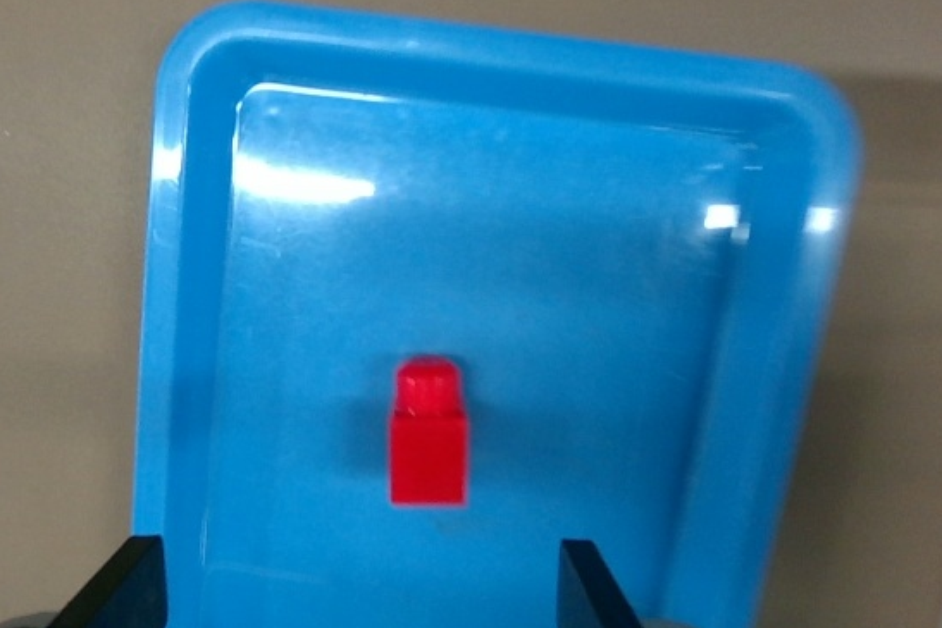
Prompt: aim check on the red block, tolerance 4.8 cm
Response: yes

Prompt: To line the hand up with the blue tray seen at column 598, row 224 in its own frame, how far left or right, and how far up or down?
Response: The in-plane displacement from the gripper axis to the blue tray seen at column 598, row 224 amounts to 9 cm right and 9 cm up.

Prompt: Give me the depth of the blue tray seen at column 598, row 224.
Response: The blue tray has a depth from the camera of 28 cm.

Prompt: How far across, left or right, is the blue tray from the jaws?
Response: The left-right offset of the blue tray with respect to the end effector is 9 cm right.

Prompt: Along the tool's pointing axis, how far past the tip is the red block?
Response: Measured along the approach axis, the fingertips are short of the red block by 10 cm.

